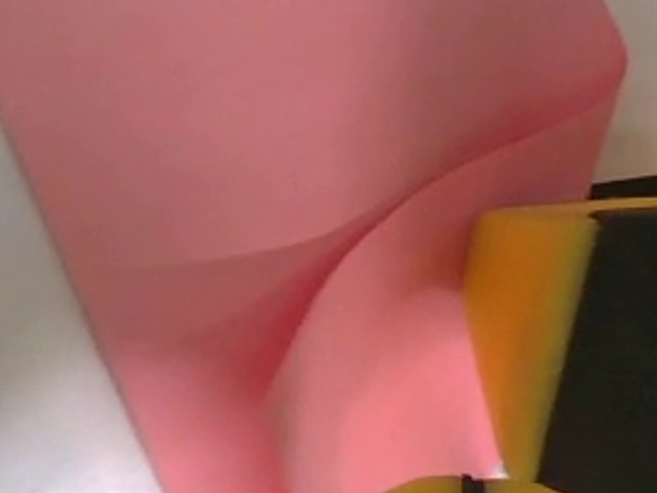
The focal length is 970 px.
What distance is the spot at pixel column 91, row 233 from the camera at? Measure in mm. It's 116 mm away.
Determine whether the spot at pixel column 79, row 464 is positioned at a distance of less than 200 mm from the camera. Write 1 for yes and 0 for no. 1
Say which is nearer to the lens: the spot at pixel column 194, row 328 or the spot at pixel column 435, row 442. I'd say the spot at pixel column 194, row 328.
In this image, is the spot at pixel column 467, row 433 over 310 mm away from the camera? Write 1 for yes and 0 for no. 0
